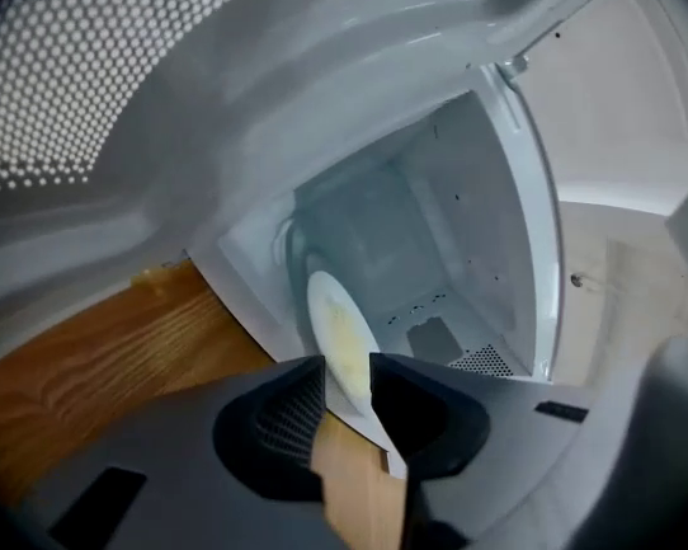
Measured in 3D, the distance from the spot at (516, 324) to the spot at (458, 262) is 15.0 cm.
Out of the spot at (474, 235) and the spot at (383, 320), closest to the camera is the spot at (474, 235).
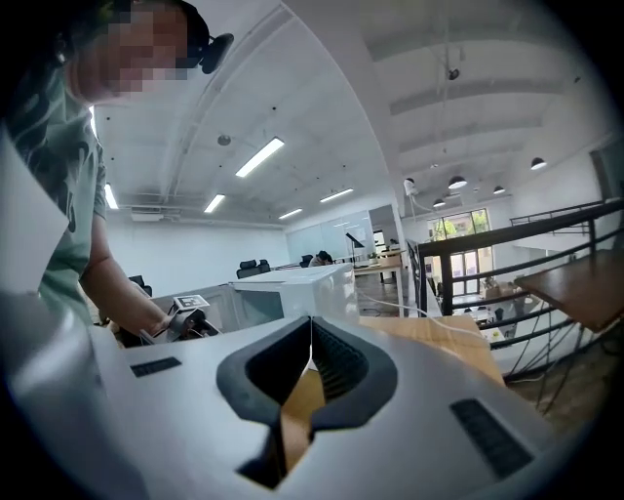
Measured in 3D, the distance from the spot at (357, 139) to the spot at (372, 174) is 213.4 cm.
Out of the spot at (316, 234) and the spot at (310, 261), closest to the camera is the spot at (310, 261).
